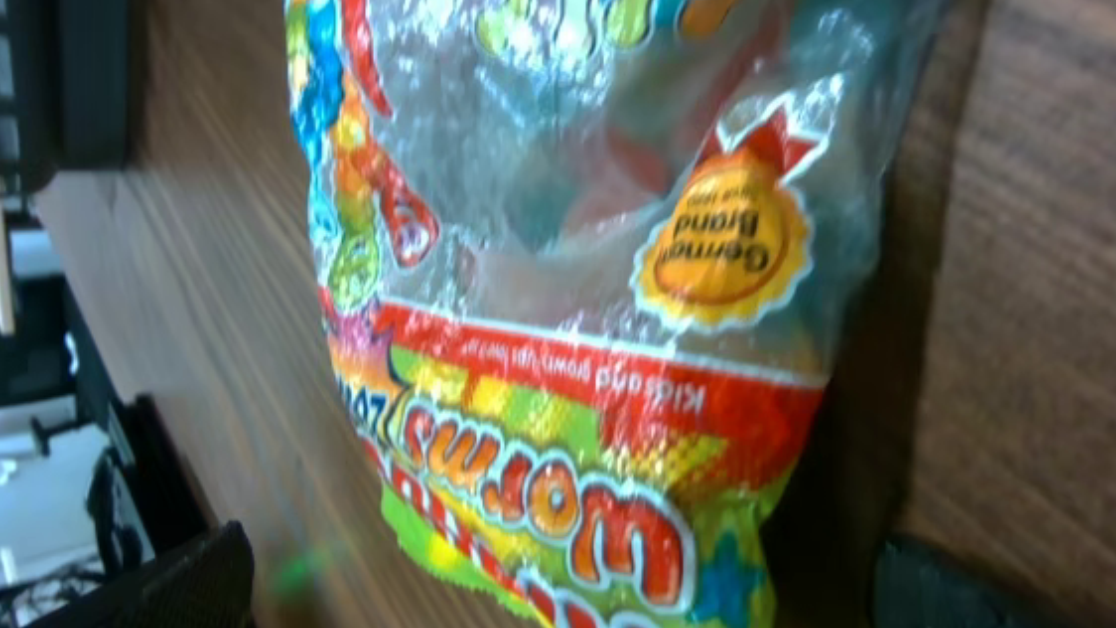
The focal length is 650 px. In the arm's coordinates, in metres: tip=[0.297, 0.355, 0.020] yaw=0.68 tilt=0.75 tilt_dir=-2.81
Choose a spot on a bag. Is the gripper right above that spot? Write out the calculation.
Bag: pixel (600, 136)
Where the gripper would land: (560, 560)
Gap right in the picture ~ -0.002 m
Gap up in the picture ~ 0.061 m
Picture right, in the arm's axes = (cos(yaw), sin(yaw)) = (cos(0.68), sin(0.68)) = (0.778, 0.629)
Picture up, in the arm's axes = (-sin(yaw), cos(yaw)) = (-0.629, 0.778)
Move = gap right * picture right + gap up * picture up = -0.002 * (0.778, 0.629) + 0.061 * (-0.629, 0.778) = (-0.040, 0.046) m
Target = tip + move = (0.297, 0.355) + (-0.040, 0.046) = (0.257, 0.401) m
Length of the move = sqrt((-0.040)**2 + 0.046**2) = 0.061 m
Lined up (within 0.02 m)? 0.061 >= 0.02, so no
